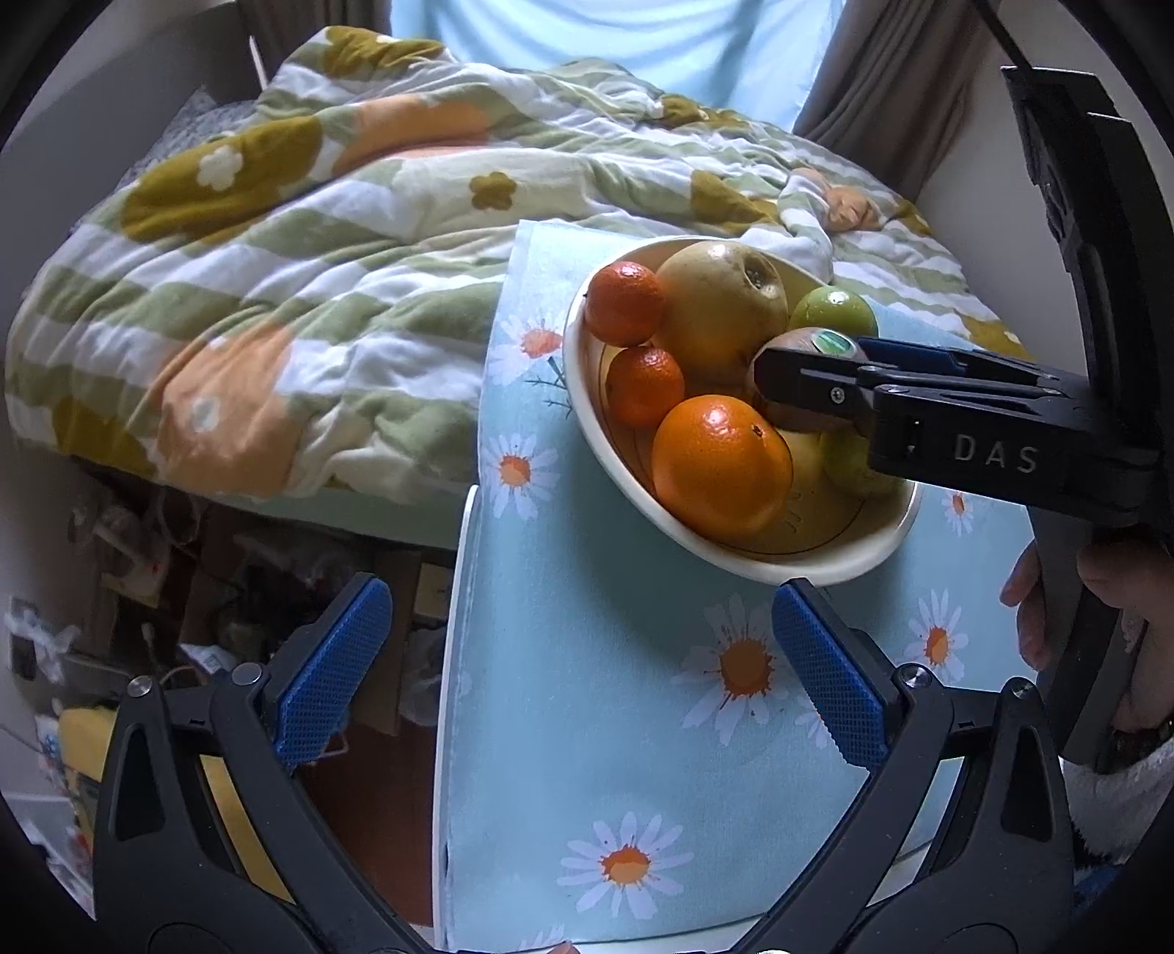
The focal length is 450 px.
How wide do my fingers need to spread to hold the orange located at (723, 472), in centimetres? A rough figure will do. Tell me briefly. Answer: Somewhere near 6 centimeters.
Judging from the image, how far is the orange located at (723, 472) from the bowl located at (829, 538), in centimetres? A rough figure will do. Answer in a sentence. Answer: That's roughly 9 centimeters.
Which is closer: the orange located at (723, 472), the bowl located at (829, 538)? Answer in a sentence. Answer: It looks like the orange is nearer.
